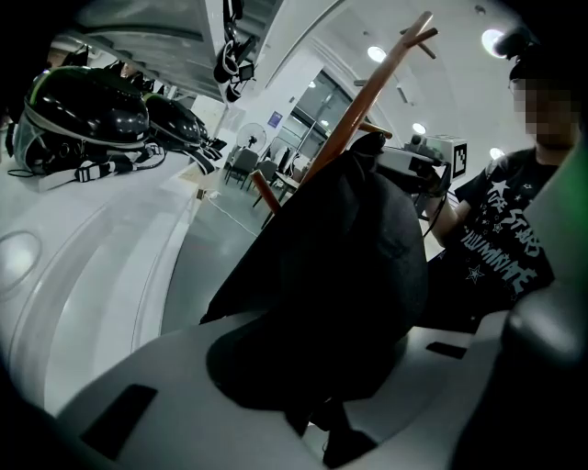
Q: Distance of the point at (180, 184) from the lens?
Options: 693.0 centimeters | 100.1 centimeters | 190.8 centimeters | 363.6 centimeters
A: 100.1 centimeters
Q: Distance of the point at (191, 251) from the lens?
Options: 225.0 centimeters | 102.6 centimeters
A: 102.6 centimeters
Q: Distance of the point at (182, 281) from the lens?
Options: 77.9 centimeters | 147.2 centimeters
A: 77.9 centimeters
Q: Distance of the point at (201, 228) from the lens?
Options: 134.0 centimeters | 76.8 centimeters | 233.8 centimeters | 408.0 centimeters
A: 134.0 centimeters
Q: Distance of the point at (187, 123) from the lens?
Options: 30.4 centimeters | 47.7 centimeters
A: 47.7 centimeters
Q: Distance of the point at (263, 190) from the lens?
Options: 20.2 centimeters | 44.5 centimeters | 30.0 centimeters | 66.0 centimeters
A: 20.2 centimeters
